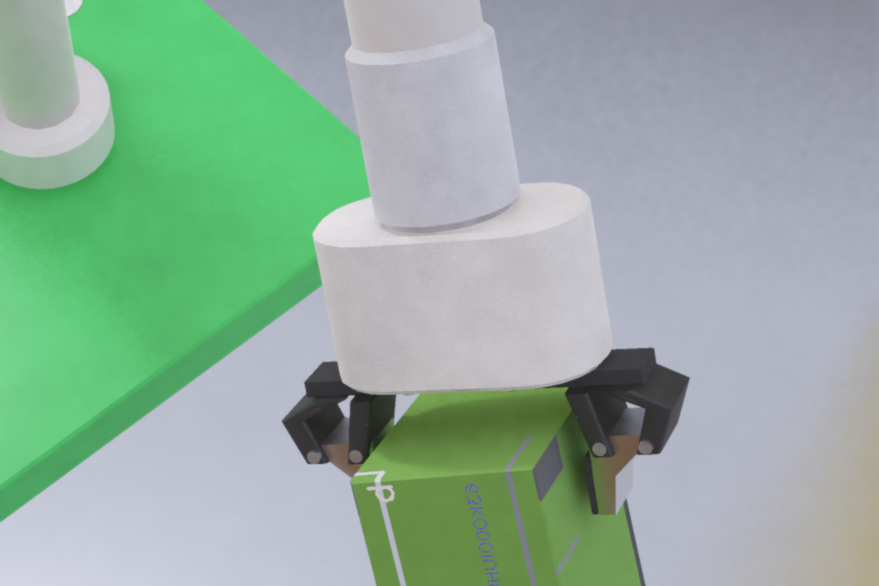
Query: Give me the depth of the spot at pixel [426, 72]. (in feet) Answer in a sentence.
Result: The photo places the spot at pixel [426, 72] at a depth of 2.5 feet.
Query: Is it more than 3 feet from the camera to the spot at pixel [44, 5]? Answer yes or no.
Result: yes
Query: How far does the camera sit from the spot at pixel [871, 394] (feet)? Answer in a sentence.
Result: The estimated depth of the spot at pixel [871, 394] from the camera is 7.7 feet.
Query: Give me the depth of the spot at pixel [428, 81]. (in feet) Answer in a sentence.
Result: The spot at pixel [428, 81] has a depth from the camera of 2.5 feet.
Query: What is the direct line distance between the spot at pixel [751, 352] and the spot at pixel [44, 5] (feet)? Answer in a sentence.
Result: A straight line from the spot at pixel [751, 352] to the spot at pixel [44, 5] would be 4.1 feet long.
